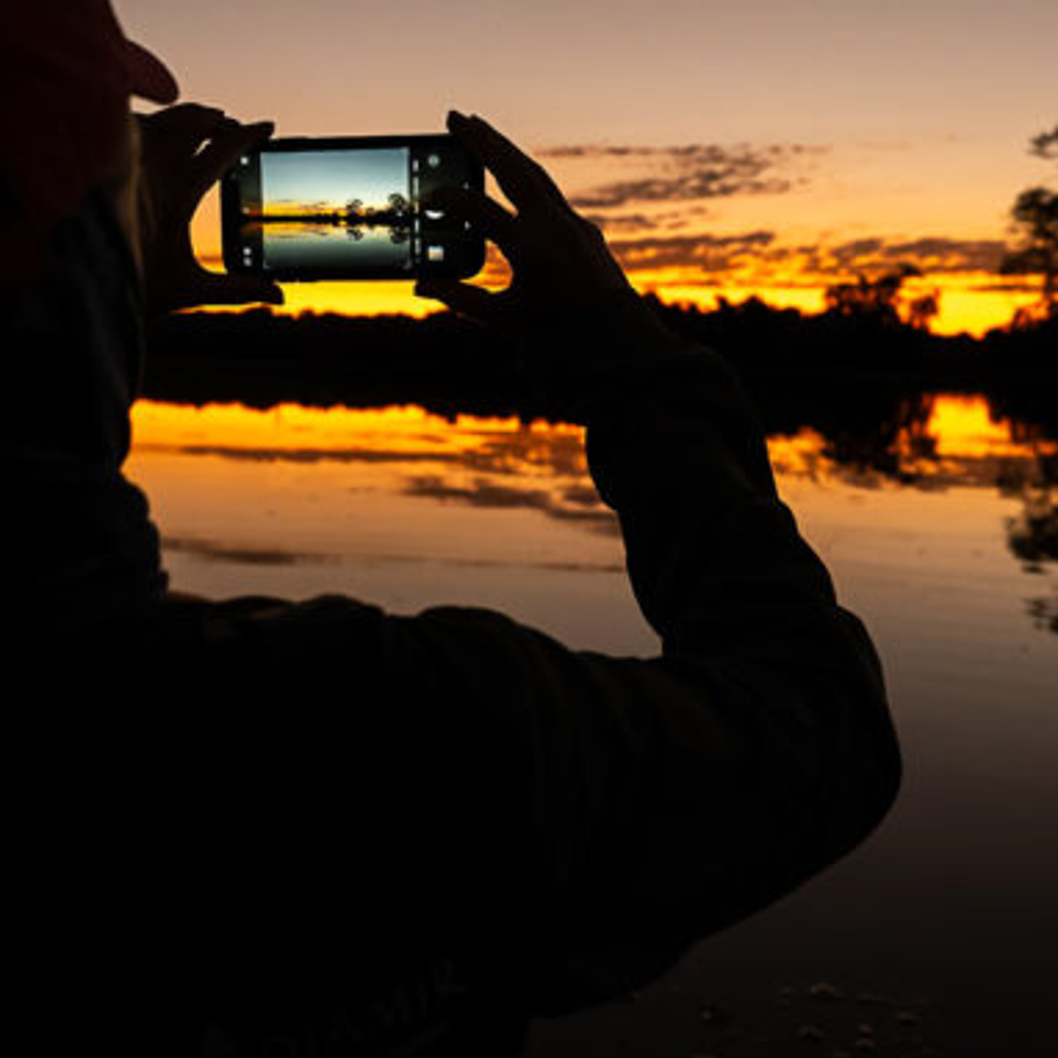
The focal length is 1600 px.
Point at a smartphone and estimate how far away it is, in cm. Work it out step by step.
Position in the image: (350, 209)
Opposite edges: (222, 211), (480, 189)
Apparent size = sqrt((480 - 222)^2 + (211 - 189)^2) = 259 px
Actual size ≈ 14.0 cm
Distance from the camera = focal length * actual size / apparent size = 1600 * 14.0 / 259 = 86.5 cm
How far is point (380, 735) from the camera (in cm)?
45.2
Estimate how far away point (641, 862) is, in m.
0.487
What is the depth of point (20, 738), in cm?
42.4
